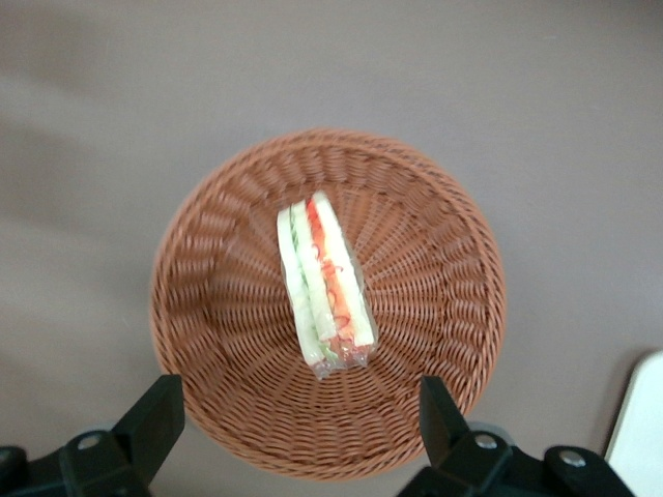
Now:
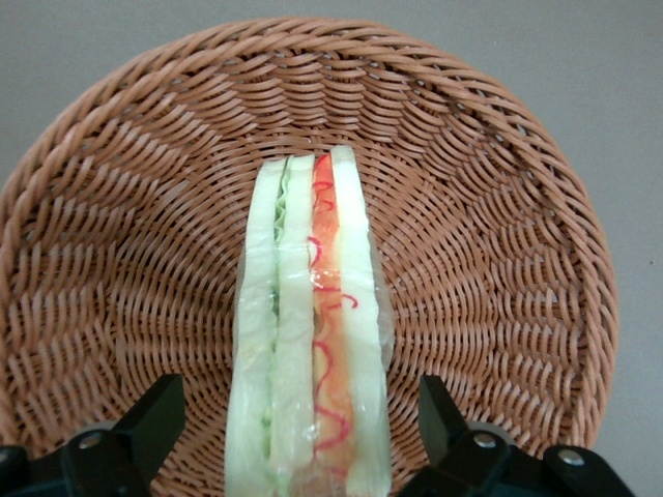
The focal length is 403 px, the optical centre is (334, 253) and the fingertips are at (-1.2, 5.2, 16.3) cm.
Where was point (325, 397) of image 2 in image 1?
[337, 311]
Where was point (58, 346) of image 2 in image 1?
[194, 343]
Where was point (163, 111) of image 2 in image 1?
[220, 201]
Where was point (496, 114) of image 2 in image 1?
[392, 154]
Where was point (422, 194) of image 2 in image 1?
[372, 203]
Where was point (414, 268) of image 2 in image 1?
[379, 247]
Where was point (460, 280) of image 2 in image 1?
[409, 247]
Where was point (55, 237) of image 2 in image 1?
[181, 284]
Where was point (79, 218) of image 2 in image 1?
[189, 272]
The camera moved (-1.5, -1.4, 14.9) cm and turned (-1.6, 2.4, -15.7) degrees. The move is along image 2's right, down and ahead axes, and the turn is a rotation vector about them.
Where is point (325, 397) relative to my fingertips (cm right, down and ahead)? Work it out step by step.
Same point in image 1: (337, 311)
Lens distortion: small
With the camera's turn undone = (337, 311) rotated by (1.6, -2.4, 15.7) degrees = (306, 296)
Disparity in y = 296 - 397 = -101 px
Pixels from centre = 296 - 253 = 43 px
Depth = (focal length · move down - pixels from centre · move ahead) / disparity = (403 · (-1.4) - 43 · 14.9) / (-101) = (-564.2 - 640.7) / (-101) = -1204.9 / (-101) = 11.9 cm
Right of the camera = (x - centre x) · depth / focal length = (325 - 334) · 11.9 / 403 = -0.3 cm
Down from the camera = (y - centre y) · depth / focal length = (397 - 253) · 11.9 / 403 = 4.3 cm
From the fingertips = (right, down, depth) - fingertips = (-0.3, 4.3, 11.9) - (-1.2, 5.2, 16.3) = (0.9, -0.9, -4.4) cm
Between the fingers? maybe
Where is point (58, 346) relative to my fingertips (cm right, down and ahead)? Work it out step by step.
Same point in image 1: (194, 343)
Lens distortion: small
With the camera's turn undone = (194, 343) rotated by (1.6, -2.4, 15.7) degrees = (158, 289)
Disparity in x = 158 - 58 = 100 px
Pixels from centre = 158 - 334 = -176 px
Depth = (focal length · move right - pixels from centre · move ahead) / disparity = (403 · (-1.5) - (-176) · 14.9) / 100 = (-604.5 - (-2622.4)) / 100 = 2017.9 / 100 = 20.2 cm
Right of the camera ≈ -14.0 cm
Down from the camera ≈ 4.7 cm
From the fingertips = (right, down, depth) - fingertips = (-14.0, 4.7, 20.2) - (-1.2, 5.2, 16.3) = (-12.8, -0.5, 3.9) cm
Between the fingers? no
